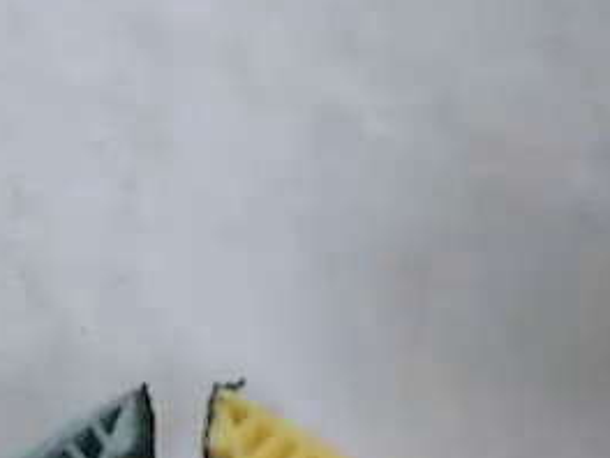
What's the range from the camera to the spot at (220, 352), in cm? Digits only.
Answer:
17.8
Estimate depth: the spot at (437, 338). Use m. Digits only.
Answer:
0.176
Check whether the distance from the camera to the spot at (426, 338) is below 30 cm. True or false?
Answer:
true
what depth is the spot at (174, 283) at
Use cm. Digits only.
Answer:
18.4
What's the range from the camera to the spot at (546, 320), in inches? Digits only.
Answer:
6.9
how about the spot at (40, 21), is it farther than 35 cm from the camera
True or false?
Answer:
false
